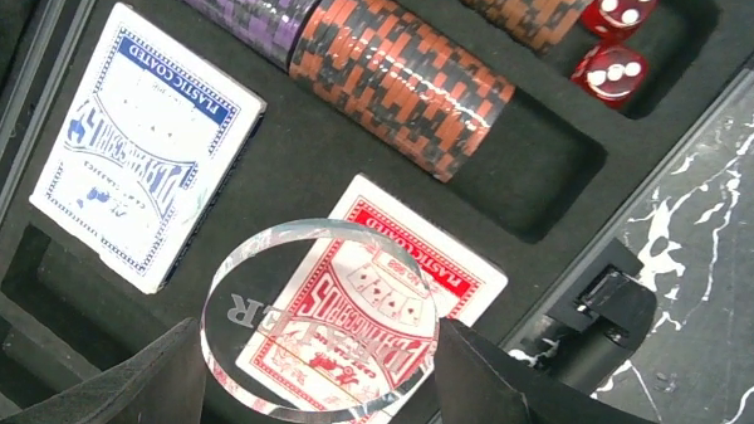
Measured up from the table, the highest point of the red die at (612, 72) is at 1.9 inches.
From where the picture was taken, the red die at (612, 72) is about 7.0 inches away.
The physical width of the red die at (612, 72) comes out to 0.8 inches.
